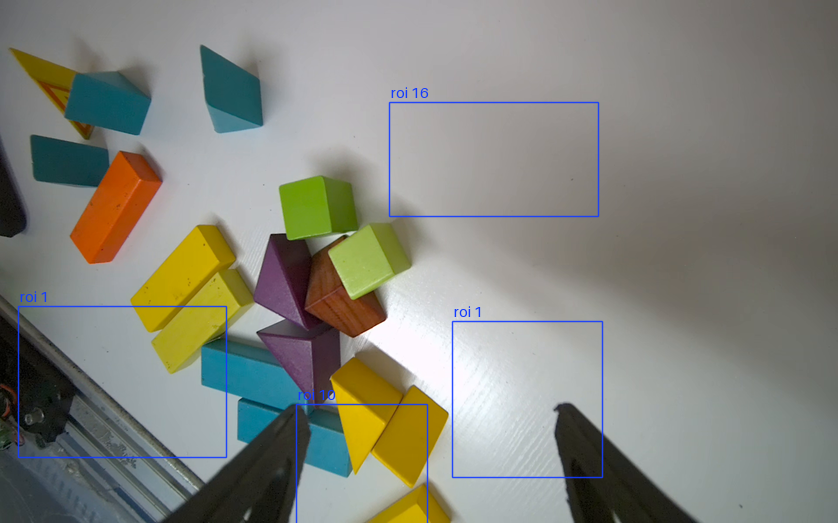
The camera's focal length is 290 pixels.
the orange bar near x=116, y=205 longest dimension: 9.1 cm
